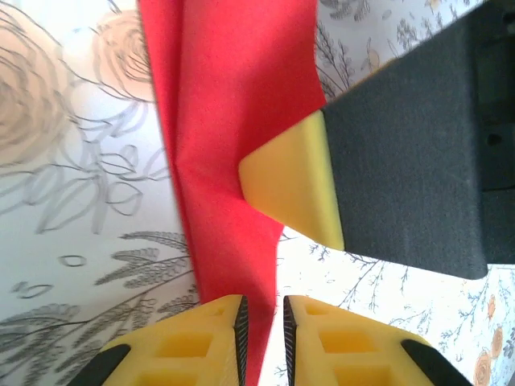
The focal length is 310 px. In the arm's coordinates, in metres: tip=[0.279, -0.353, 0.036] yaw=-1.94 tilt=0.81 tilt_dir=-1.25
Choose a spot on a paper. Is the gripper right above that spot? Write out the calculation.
Paper: at (234, 96)
Spot straight below the gripper: (234, 295)
Error right in the image: about -0.001 m
Error up in the image: about 0.068 m
Image right, in the arm's axes = (cos(yaw), sin(yaw)) = (cos(-1.94), sin(-1.94)) = (-0.361, -0.933)
Image up, in the arm's axes = (-sin(yaw), cos(yaw)) = (0.933, -0.361)
Move = error right * image right + error up * image up = -0.001 * (-0.361, -0.933) + 0.068 * (0.933, -0.361) = (0.064, -0.024) m
Target = tip + move = (0.279, -0.353) + (0.064, -0.024) = (0.343, -0.377) m
Distance to move = sqrt(0.064^2 + (-0.024)^2) = 0.068 m
Lined up (within 0.02 m)? 0.068 >= 0.02, so no
